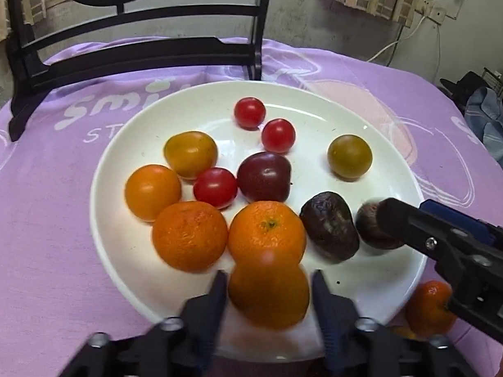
[request] Along the camera's axes, how far is it from the dark brown fruit near (325, 216) to the white oval plate near (380, 281) in each of left/right, up/down and forward/back? Give it in meters.
[reply] 0.043 m right, 0.044 m down, 0.011 m forward
[request] On the screen, to get to the white oval plate near (380, 281), which vertical direction does the smooth round orange fruit near (152, 187) need to take?
[reply] down
[request] Given that the smooth round orange fruit near (152, 187) won't move, must the white oval plate near (380, 281) go left or right to reach it?
[reply] left
